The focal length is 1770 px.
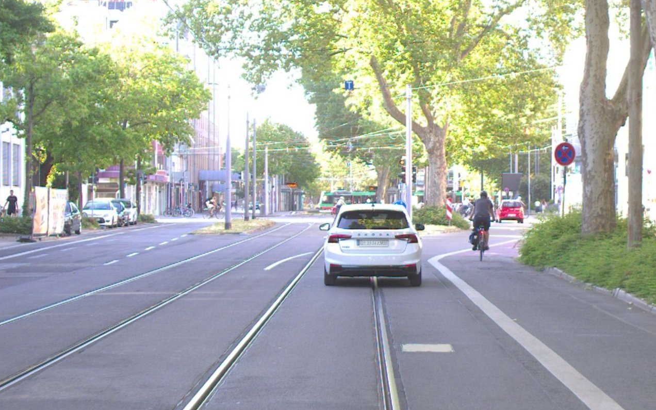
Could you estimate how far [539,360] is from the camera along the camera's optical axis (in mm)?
16500

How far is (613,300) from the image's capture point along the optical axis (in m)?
26.1

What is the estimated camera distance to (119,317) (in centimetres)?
2173

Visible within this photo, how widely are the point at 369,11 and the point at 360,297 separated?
53.7 m

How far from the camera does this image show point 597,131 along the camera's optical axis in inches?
1482

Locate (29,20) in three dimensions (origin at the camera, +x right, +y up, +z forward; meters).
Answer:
(-8.77, 5.37, 52.32)

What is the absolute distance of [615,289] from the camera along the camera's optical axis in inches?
1152

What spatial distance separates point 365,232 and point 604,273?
15.2 ft

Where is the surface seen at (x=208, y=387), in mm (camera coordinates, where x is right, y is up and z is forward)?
(-948, -1428, 13983)

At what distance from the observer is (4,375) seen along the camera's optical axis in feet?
48.6

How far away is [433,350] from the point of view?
688 inches

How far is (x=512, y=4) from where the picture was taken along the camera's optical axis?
261 ft

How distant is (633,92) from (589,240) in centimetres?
353

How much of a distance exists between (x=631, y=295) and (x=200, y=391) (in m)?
14.6

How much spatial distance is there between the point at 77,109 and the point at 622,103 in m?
41.8

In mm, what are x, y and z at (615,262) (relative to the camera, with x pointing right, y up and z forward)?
(5077, -1012, 31074)

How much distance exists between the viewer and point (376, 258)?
2983 centimetres

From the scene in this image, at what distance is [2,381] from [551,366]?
487 centimetres
